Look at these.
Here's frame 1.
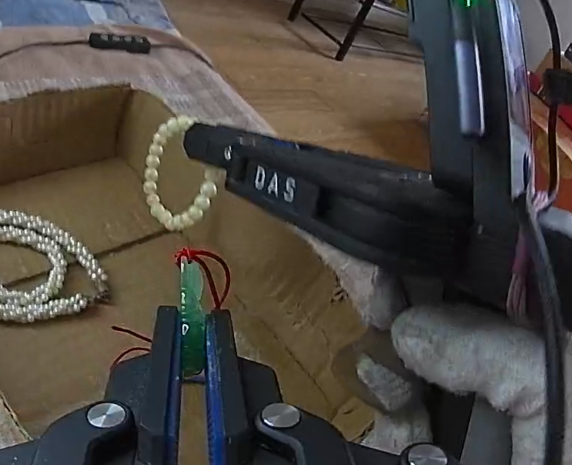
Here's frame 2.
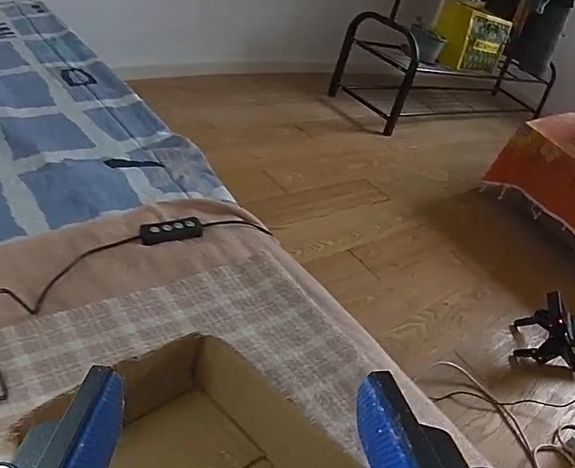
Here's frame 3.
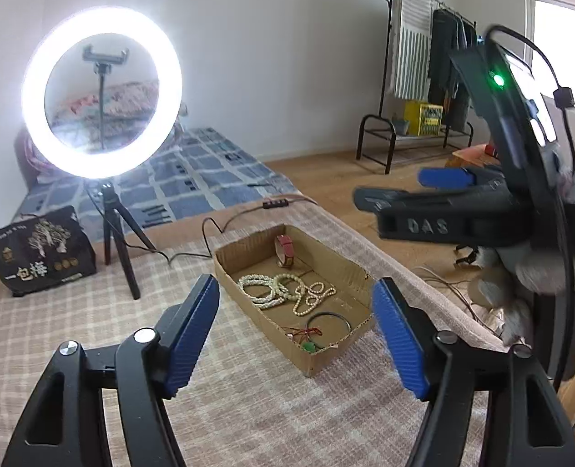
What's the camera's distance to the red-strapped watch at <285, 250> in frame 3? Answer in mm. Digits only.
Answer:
492
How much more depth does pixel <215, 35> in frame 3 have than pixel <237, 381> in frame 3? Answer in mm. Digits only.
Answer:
958
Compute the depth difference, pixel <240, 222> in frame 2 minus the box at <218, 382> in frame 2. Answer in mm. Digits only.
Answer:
214
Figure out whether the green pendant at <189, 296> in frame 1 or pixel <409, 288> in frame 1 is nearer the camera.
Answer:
green pendant at <189, 296> in frame 1
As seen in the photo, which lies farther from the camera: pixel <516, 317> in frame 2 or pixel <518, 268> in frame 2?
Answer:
pixel <518, 268> in frame 2
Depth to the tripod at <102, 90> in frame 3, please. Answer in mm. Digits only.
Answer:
298
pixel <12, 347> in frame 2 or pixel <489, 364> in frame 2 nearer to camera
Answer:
pixel <12, 347> in frame 2
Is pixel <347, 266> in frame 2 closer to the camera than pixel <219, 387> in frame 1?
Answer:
No
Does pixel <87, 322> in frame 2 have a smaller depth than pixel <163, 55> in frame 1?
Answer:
Yes
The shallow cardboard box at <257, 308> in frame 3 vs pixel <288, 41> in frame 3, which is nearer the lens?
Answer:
shallow cardboard box at <257, 308> in frame 3
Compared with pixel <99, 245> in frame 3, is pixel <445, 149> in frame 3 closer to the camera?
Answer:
No
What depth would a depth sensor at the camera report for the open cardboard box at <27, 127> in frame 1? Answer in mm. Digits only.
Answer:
259
